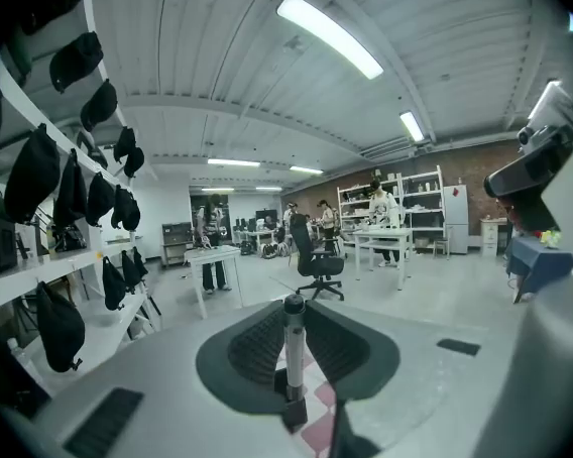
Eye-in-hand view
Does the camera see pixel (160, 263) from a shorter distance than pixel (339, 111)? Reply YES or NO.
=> NO.
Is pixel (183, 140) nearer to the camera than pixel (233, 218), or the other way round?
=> That would be pixel (183, 140).
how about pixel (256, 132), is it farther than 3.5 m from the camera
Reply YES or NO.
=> NO.
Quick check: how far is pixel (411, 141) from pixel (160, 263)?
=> ~7.33 m
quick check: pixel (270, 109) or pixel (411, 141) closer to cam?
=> Pixel (270, 109), it seems.
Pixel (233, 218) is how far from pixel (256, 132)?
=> Roughly 3.11 m.
